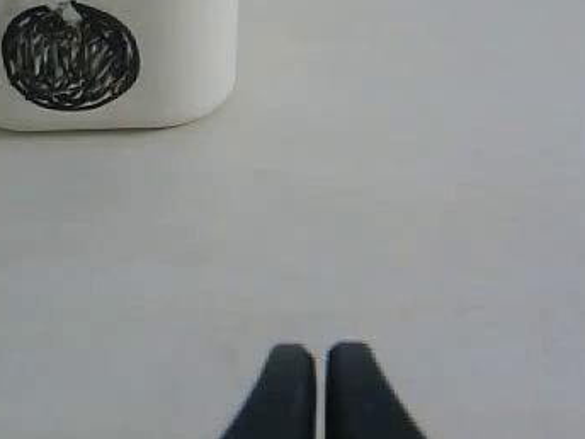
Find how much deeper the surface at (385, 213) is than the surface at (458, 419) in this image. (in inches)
3.8 inches
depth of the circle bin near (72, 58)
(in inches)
17.2 inches
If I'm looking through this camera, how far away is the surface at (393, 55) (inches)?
21.5 inches
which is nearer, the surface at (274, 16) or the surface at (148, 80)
the surface at (148, 80)
